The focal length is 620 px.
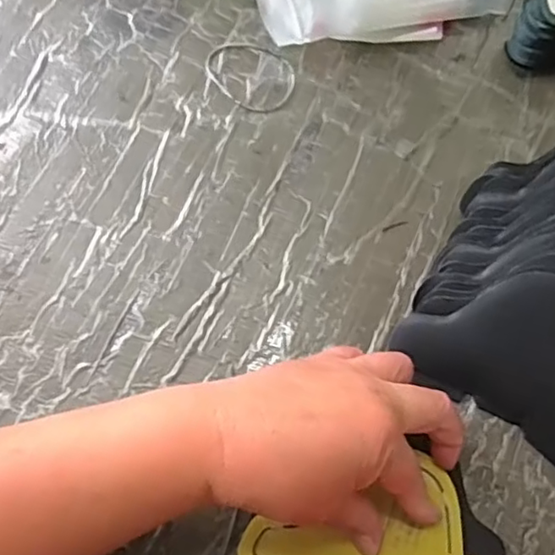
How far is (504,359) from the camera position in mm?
356

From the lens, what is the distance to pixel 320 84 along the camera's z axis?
0.436 m

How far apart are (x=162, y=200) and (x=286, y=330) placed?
119 millimetres

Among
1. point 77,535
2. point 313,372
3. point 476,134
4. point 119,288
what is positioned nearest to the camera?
point 77,535

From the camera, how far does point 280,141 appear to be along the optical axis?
16.56 inches

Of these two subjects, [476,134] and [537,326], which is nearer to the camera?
[537,326]

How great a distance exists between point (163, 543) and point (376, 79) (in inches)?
12.92

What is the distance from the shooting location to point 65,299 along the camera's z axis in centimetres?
38.2

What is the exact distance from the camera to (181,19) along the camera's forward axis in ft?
1.482

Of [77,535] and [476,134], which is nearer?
[77,535]

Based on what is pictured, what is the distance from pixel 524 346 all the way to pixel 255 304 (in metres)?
0.161

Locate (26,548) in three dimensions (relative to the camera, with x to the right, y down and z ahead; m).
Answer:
(-0.100, 0.108, 0.252)

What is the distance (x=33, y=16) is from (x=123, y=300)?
225 millimetres

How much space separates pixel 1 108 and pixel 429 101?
0.956ft

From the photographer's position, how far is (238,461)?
0.883ft

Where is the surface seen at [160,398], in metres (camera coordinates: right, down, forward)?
(-0.053, 0.055, 0.287)

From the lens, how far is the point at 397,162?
0.416 m

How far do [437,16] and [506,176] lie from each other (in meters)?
0.138

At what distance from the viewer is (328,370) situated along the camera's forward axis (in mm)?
317

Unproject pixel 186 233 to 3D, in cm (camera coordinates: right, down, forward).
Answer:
(-5.7, -2.8, 39.6)

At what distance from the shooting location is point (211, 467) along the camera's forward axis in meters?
0.268

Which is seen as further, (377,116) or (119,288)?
(377,116)

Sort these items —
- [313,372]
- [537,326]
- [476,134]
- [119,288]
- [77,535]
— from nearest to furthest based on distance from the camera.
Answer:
[77,535], [313,372], [537,326], [119,288], [476,134]
